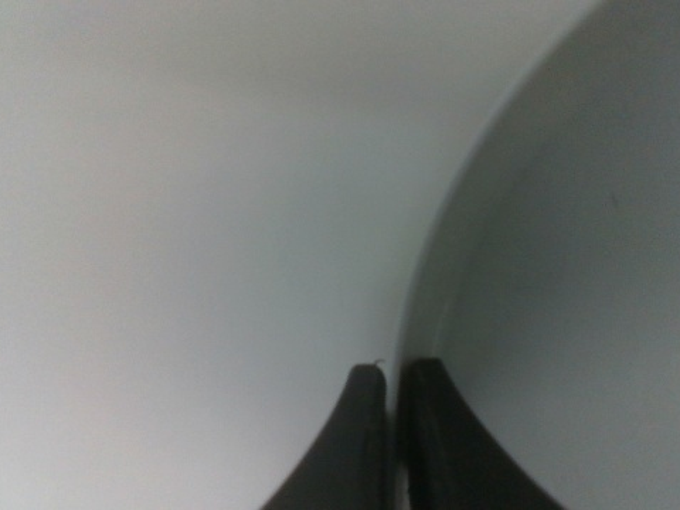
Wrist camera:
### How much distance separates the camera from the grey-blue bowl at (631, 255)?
11.2 cm.

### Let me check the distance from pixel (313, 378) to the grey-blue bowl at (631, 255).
6.3 cm.

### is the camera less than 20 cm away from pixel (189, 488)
Yes.

